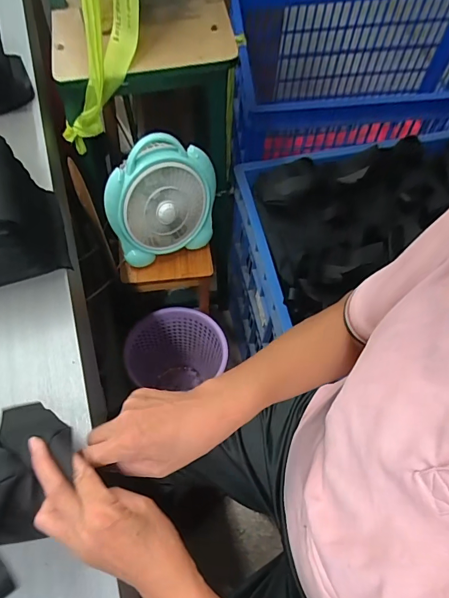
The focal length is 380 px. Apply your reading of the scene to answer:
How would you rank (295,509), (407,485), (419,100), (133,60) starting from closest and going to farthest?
1. (407,485)
2. (295,509)
3. (133,60)
4. (419,100)

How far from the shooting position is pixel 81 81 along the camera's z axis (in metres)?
0.799

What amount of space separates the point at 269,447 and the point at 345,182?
71.0cm

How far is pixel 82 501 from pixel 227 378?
6.60 inches

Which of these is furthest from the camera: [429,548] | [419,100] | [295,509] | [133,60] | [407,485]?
[419,100]

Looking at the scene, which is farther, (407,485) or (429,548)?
(407,485)

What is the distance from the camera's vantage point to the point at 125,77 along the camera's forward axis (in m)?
0.826

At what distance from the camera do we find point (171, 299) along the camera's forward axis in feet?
4.149

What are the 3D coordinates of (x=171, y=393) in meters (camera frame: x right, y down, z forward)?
(-0.049, 0.091, 0.337)

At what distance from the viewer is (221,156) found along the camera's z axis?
1.596 meters

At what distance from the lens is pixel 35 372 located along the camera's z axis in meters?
0.469

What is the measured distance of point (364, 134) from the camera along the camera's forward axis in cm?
162.2

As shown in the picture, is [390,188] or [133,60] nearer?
[133,60]

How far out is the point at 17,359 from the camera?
0.481 metres

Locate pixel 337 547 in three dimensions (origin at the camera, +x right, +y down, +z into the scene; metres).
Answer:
(0.102, 0.221, 0.300)

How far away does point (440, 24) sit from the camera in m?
1.744

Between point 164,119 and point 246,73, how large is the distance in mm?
286

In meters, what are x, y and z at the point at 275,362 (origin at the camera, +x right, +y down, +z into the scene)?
(0.047, 0.069, 0.373)

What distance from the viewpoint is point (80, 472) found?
268mm

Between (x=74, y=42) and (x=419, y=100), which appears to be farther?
(x=419, y=100)

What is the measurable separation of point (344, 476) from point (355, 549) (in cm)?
6.2

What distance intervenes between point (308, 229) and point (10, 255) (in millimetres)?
637

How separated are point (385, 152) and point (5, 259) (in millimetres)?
880
